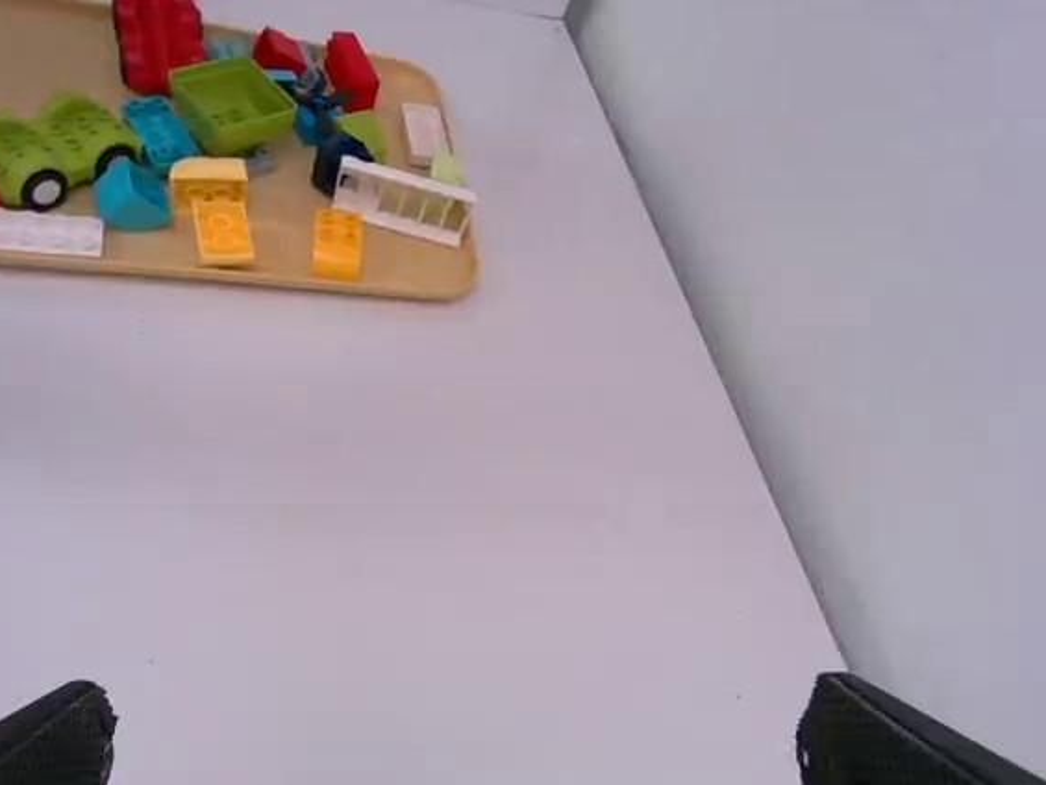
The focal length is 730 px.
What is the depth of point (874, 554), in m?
0.464
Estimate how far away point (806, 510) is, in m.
0.513
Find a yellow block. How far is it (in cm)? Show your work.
Pixel: (337, 249)
Edges: (313, 245), (361, 245)
Apparent span = 361 - 313 = 48 px
True span ≈ 3.1 cm
Depth = focal length × true span / apparent span = 730 × 3.1 / 48 = 47.1 cm
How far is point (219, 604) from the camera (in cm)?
36.1
